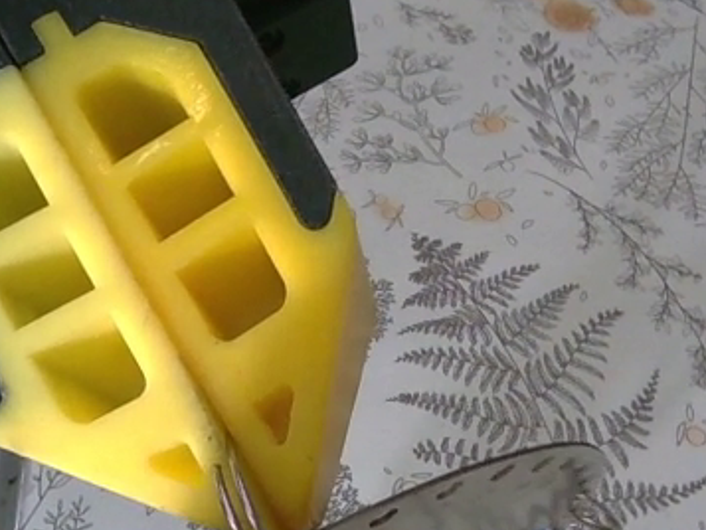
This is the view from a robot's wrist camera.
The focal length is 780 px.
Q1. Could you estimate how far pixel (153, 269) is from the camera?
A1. 8.8 cm

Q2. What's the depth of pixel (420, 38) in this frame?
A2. 43.1 cm

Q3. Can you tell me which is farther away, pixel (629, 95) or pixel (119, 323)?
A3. Pixel (629, 95)

